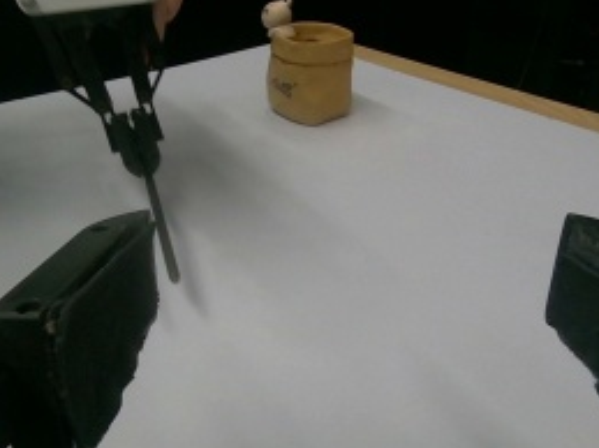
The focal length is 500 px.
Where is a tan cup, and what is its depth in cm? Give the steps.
Position in the image: (311, 61)
Edges: (269, 70), (350, 75)
Apparent size = √((350 − 269)² + (75 − 70)²) = 81 px
Real size ≈ 7.4 cm
Depth = focal length × real size ÷ apparent size = 500 × 7.4 ÷ 81 = 45.7 cm
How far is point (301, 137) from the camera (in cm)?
44.5
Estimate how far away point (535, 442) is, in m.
0.20
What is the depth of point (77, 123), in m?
0.49
